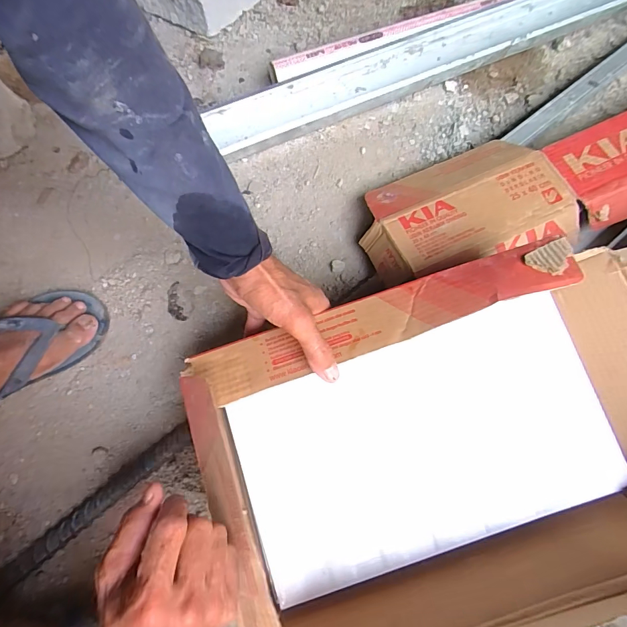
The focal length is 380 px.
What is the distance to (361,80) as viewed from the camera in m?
0.625

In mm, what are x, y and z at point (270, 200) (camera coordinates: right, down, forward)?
(-64, -170, 573)

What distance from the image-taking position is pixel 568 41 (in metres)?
0.712

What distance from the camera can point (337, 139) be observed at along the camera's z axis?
61.5 cm

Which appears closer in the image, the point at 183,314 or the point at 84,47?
the point at 84,47

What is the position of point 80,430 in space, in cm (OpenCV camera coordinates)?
(-28.5, 14.3, 46.5)

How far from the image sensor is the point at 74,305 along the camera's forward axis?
1.607ft

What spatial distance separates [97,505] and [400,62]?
0.769 meters

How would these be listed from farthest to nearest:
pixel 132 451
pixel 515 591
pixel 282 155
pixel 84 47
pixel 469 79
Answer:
pixel 469 79 → pixel 282 155 → pixel 132 451 → pixel 515 591 → pixel 84 47

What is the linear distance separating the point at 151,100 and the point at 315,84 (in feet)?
1.419

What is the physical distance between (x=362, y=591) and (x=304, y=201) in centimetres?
49.5

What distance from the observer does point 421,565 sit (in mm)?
398

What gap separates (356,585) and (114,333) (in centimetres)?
41.2

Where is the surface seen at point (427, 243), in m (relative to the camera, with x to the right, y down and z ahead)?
(0.145, -0.089, 0.488)

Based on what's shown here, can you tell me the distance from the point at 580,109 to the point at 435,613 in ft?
2.532

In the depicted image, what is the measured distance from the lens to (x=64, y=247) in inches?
21.55

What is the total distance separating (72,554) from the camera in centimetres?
42.0

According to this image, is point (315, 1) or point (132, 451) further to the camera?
point (315, 1)

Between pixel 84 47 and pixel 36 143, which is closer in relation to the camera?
pixel 84 47

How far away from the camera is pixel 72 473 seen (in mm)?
447

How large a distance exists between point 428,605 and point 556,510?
0.574 ft

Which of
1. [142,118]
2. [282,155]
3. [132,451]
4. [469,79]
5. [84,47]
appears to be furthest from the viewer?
[469,79]

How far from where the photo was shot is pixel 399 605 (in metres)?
0.369
